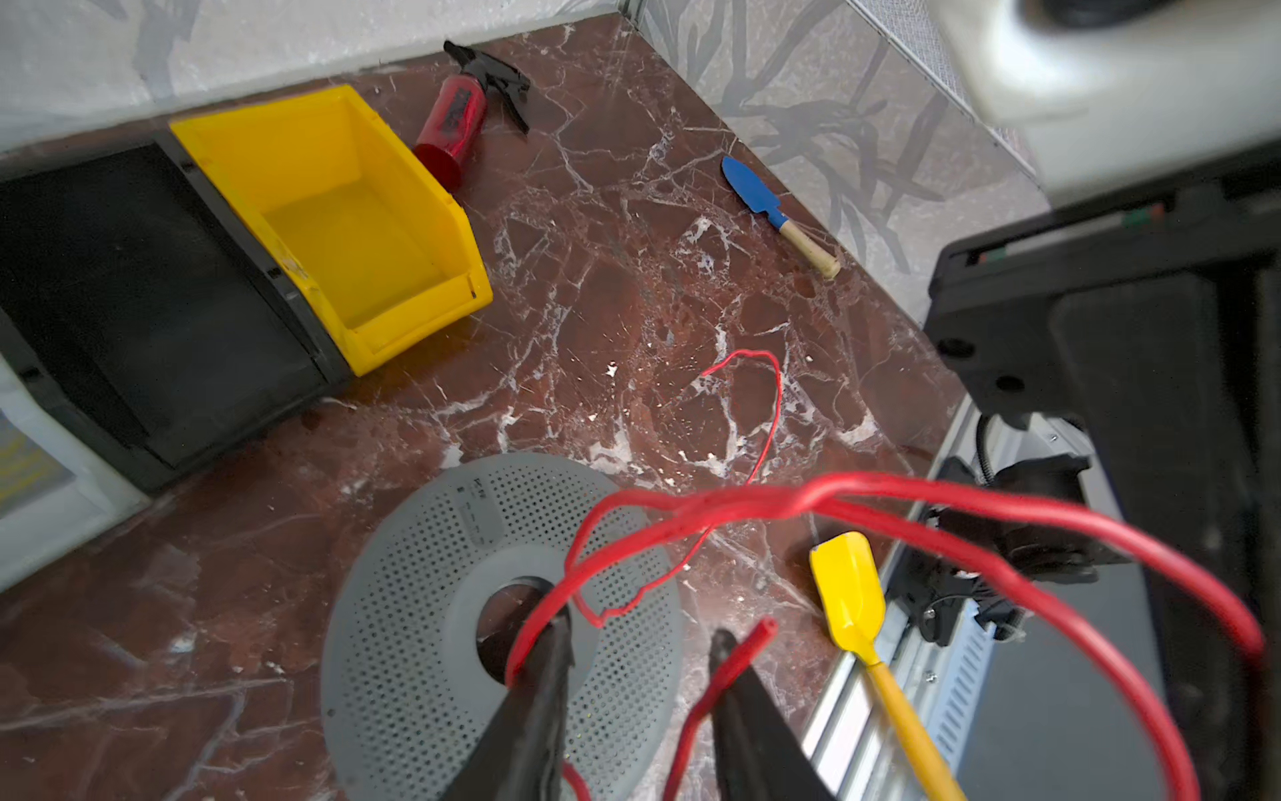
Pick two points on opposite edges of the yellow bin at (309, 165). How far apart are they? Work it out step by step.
True size ≈ 12.5 cm
Edges: (273, 256), (411, 152)
Apparent size = √((411 - 273)² + (256 - 152)²) = 173 px
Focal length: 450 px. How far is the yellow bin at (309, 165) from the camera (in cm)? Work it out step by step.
Distance from the camera = focal length · true size / apparent size = 450 · 12.5 / 173 = 32.5 cm
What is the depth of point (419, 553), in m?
0.261
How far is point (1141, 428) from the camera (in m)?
0.074
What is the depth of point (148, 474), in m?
0.252
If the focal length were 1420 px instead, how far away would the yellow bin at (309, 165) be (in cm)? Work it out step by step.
Distance from the camera = focal length · true size / apparent size = 1420 · 12.5 / 173 = 102.6 cm
